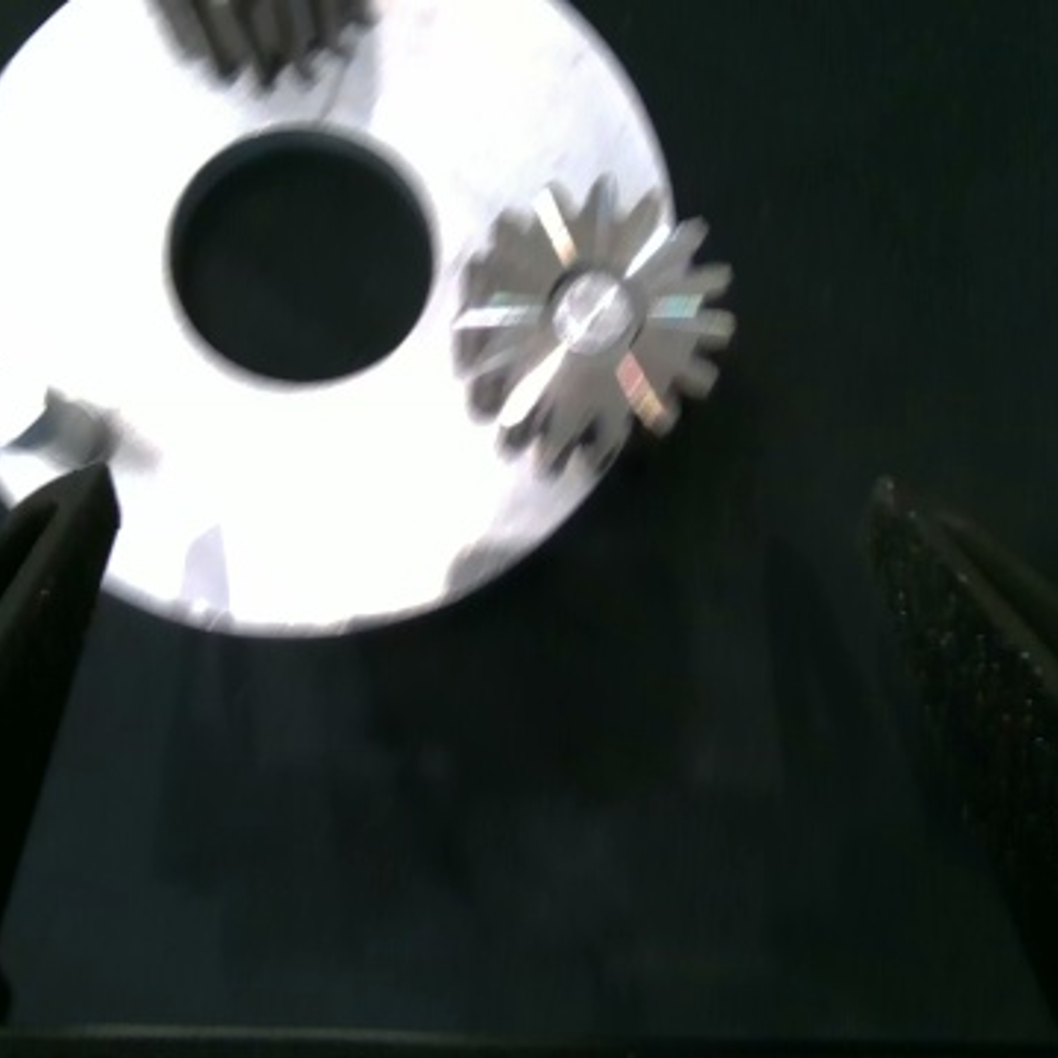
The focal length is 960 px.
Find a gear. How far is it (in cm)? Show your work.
Position in the image: (592, 324)
Edge pixels: (526, 209), (659, 434)
Size in pixels = sqrt((659 - 526)**2 + (434 - 209)**2) = 261 px
Real size ~ 4.0 cm
Distance = focal length * real size / size in pixels = 960 * 4.0 / 261 = 14.7 cm
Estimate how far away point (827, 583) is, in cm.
17.6
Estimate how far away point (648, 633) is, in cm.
17.6
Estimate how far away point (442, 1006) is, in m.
0.17
